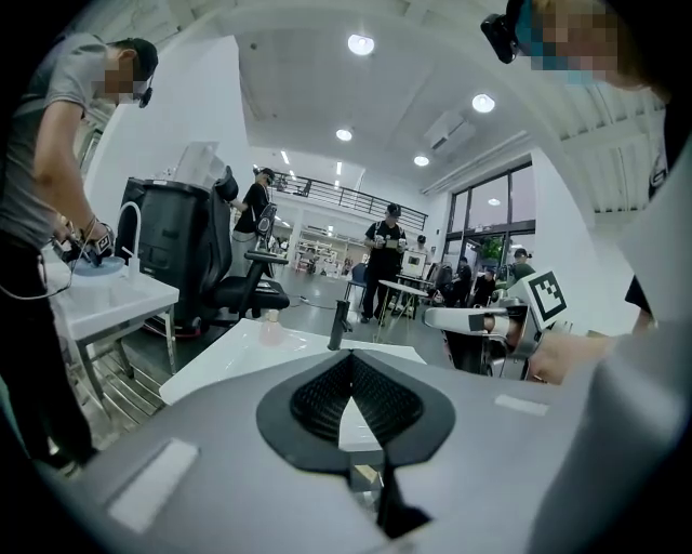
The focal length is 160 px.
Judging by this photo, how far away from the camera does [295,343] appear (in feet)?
1.652

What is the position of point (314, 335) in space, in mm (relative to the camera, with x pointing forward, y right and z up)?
(571, -126, -230)

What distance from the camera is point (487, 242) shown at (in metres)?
3.996

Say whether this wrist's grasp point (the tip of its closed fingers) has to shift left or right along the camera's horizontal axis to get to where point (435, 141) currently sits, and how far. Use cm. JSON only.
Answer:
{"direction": "right", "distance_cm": 258.0}

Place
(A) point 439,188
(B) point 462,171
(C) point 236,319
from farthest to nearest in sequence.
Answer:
(A) point 439,188
(B) point 462,171
(C) point 236,319

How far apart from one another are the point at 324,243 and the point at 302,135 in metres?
4.048

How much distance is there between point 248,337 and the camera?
454mm

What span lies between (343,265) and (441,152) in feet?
16.992

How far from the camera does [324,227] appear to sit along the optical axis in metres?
5.725

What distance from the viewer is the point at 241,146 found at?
2258mm

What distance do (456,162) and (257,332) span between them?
664.4 cm

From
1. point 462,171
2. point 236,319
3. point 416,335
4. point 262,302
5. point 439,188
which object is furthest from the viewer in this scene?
point 439,188

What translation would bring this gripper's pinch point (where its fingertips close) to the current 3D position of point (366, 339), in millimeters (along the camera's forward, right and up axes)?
(1594, 187, -665)

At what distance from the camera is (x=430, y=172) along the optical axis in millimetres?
5164

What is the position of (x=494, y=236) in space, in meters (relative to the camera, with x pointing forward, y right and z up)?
(3.617, 4.118, 1.050)

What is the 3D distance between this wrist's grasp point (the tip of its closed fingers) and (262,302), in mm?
929

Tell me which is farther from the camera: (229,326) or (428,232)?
(428,232)

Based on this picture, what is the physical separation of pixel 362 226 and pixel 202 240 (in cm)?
533.1

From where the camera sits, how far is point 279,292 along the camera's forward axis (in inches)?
41.22

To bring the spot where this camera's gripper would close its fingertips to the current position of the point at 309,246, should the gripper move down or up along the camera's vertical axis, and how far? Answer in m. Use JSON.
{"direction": "up", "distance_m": 1.024}

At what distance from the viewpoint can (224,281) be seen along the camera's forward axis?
0.942 metres

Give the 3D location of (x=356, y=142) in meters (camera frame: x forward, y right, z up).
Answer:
(4.699, 0.275, 4.512)

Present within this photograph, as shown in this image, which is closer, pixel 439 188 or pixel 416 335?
pixel 416 335

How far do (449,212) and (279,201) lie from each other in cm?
617.3

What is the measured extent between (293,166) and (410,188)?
4.746 m

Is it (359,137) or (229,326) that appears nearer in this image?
(229,326)

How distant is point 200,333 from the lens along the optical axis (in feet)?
3.068
